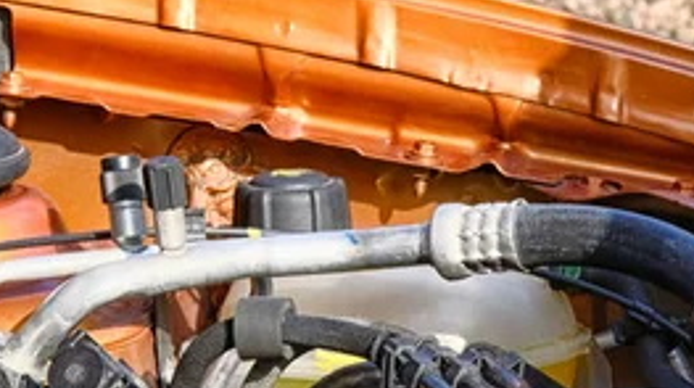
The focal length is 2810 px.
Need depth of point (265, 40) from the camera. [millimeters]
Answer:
1487 millimeters
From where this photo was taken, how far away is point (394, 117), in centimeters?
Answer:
151.6 centimeters
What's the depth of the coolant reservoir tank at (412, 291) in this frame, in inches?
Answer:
57.7 inches
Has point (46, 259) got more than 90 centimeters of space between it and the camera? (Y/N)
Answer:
Y
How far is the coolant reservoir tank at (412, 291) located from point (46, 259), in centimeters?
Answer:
22.7 centimeters
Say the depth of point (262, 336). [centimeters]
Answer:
130.2 centimeters
